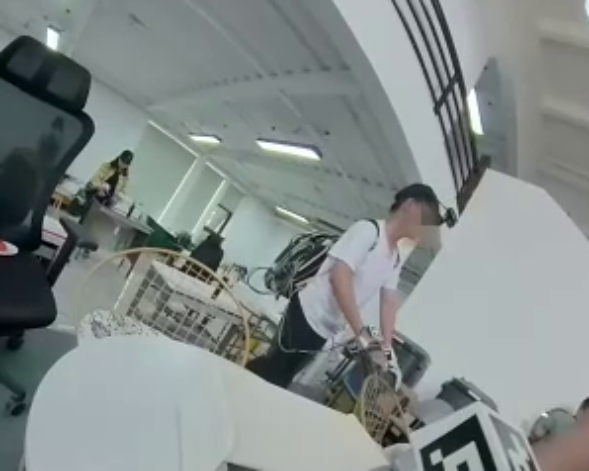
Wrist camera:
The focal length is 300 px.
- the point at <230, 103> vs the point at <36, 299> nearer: the point at <36, 299>
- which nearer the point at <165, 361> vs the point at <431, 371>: the point at <165, 361>
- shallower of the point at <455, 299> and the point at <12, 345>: the point at <12, 345>
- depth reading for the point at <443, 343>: 327 centimetres
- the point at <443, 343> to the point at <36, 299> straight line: 377 centimetres
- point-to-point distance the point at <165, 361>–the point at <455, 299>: 380 centimetres
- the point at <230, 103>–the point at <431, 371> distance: 434 centimetres
